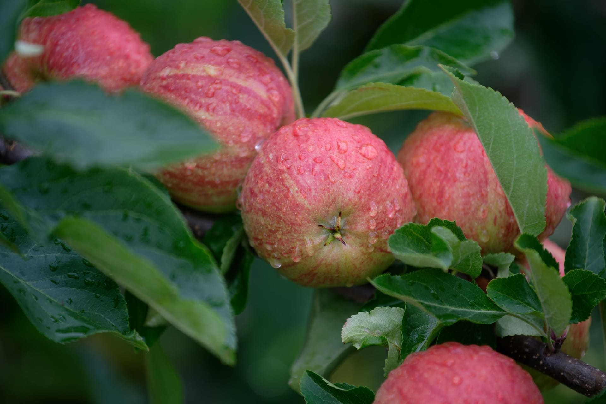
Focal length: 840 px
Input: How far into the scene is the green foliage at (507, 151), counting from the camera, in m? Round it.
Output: 0.32 m
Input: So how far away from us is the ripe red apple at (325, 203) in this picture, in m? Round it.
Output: 0.32 m
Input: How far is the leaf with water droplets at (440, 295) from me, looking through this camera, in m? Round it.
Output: 0.31 m
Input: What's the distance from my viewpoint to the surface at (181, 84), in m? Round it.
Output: 0.34 m
